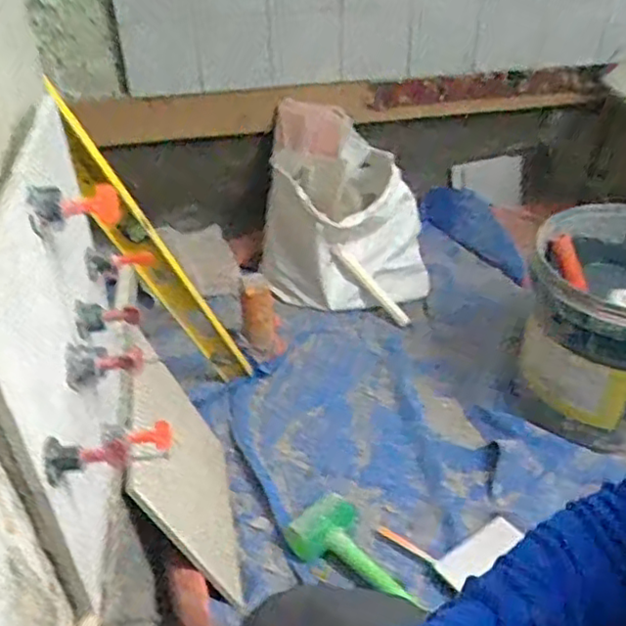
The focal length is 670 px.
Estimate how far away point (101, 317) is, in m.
0.546
